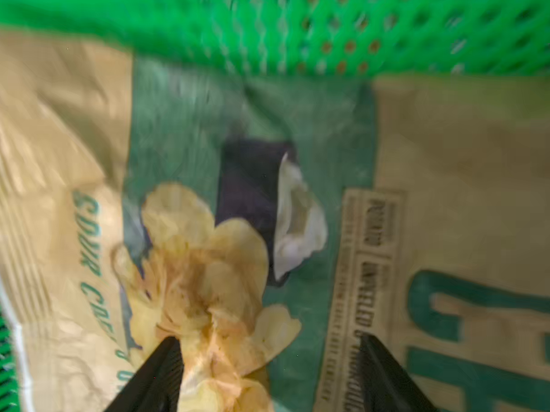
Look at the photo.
the green basket at (x=206, y=4) alignment move from the gripper axis: 1.9 cm to the left / 9.0 cm up
TCP to the green basket at (x=206, y=4) along tool axis: 3.5 cm
